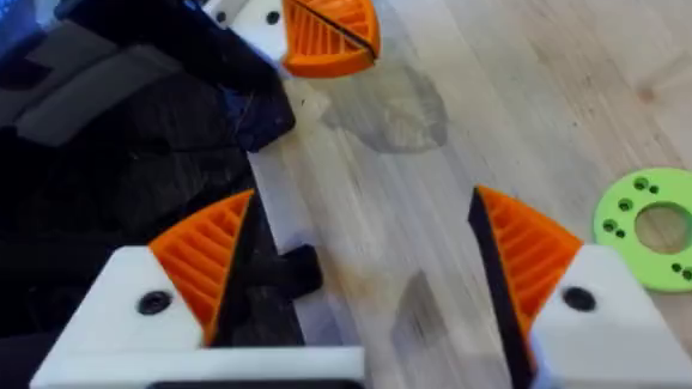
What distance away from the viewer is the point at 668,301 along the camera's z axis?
1.032ft

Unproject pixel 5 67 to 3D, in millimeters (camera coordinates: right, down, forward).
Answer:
(-296, -111, 388)

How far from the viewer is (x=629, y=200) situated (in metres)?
0.323

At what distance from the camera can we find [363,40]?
272mm

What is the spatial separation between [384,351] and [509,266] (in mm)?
285

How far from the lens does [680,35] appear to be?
0.345 metres

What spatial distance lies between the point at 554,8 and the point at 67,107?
1.591 ft

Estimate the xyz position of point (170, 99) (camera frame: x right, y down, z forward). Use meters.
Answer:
(-0.681, -0.369, 1.717)

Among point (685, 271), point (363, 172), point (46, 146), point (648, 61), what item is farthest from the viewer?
point (46, 146)

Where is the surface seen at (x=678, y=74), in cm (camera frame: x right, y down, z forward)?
(26.6, -9.6, 34.0)

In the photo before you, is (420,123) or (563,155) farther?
(420,123)

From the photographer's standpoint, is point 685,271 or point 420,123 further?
point 420,123

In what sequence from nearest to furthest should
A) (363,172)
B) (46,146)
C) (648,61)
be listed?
(648,61) < (363,172) < (46,146)

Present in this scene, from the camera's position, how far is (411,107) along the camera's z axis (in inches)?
17.16

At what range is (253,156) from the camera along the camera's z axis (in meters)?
0.509

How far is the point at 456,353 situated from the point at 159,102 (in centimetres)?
167.5

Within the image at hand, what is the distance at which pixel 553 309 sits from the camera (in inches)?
4.56

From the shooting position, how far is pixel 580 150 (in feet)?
1.185

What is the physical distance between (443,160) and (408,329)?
0.158 metres

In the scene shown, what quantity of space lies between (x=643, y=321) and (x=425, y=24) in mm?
397

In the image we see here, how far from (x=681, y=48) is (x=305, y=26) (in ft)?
0.994

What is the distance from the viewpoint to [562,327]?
11.0cm

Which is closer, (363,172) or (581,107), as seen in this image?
(581,107)
